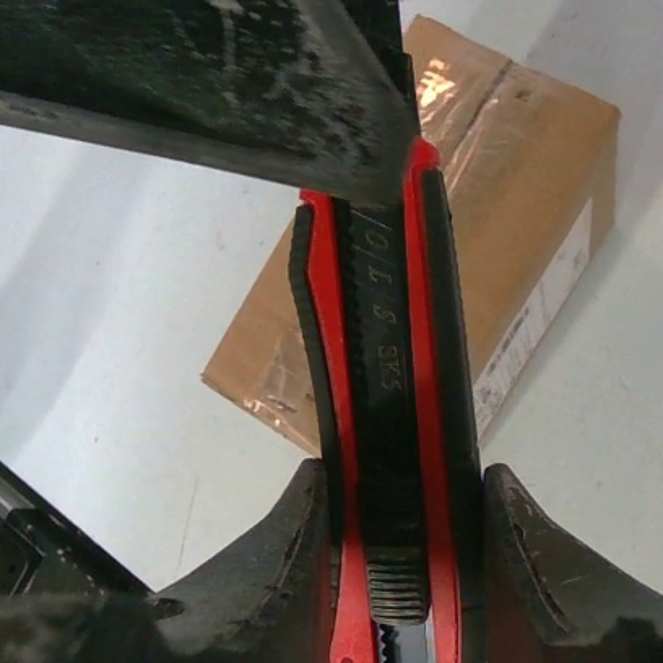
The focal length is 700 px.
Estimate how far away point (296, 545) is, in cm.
10.3
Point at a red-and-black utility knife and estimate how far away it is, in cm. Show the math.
Position in the image: (372, 259)
Opposite edges: (326, 469), (478, 455)
Apparent span = √((478 − 326)² + (469 − 455)²) = 153 px
Physical span ≈ 3.0 cm
Depth = focal length × physical span ÷ apparent span = 700 × 3.0 ÷ 153 = 13.7 cm
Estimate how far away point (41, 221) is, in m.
0.502
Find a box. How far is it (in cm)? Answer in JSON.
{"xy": [522, 130], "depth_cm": 26.9}
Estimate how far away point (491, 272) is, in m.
0.267
